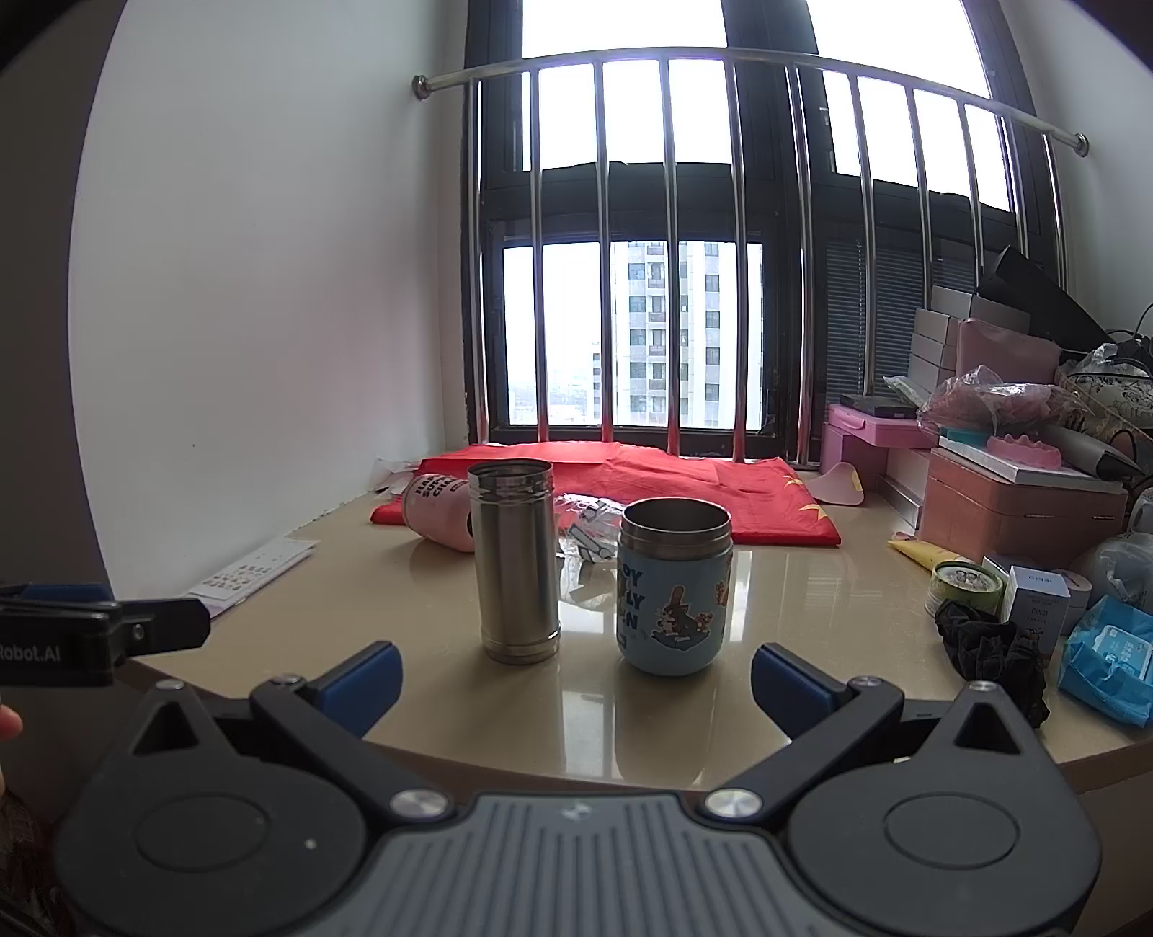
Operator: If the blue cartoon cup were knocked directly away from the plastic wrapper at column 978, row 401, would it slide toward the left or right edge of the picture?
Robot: Left.
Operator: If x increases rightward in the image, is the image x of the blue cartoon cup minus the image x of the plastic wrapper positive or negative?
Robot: Negative.
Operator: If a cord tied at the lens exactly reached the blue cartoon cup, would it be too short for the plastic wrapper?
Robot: Yes.
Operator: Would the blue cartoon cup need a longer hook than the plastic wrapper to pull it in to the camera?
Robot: No.
